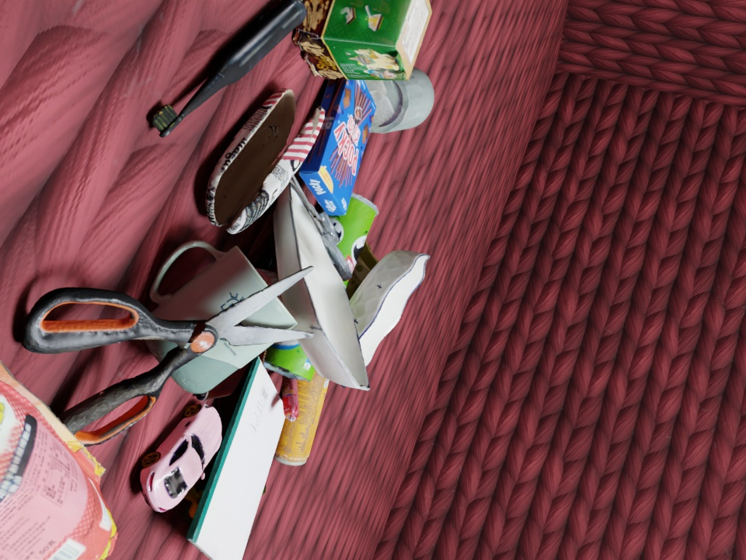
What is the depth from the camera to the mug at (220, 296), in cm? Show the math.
Opposite edges: (152, 353), (255, 268)
Real span across the view ≈ 11.2 cm
Span in the image = √((255 − 152)² + (353 − 268)²) = 134 px
Focal length ≈ 710 px
Depth = focal length × real span / span in the image = 710 × 11.2 / 134 = 59.3 cm
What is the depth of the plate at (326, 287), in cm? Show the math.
Opposite edges: (287, 187), (354, 388)
Real span across the view ≈ 21.7 cm
Span in the image = √((354 − 287)² + (388 − 187)²) = 212 px
Depth = focal length × real span / span in the image = 710 × 21.7 / 212 = 72.7 cm
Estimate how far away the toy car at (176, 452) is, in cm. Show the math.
Opposite edges: (143, 497), (220, 420)
Real span across the view ≈ 10.6 cm
Span in the image = √((220 − 143)² + (497 − 420)²) = 109 px
Depth = focal length × real span / span in the image = 710 × 10.6 / 109 = 69.0 cm
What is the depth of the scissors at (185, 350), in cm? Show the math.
Opposite edges: (22, 342), (312, 267)
Real span across the view ≈ 21.6 cm
Span in the image = √((312 − 22)² + (342 − 267)²) = 300 px
Depth = focal length × real span / span in the image = 710 × 21.6 / 300 = 51.1 cm
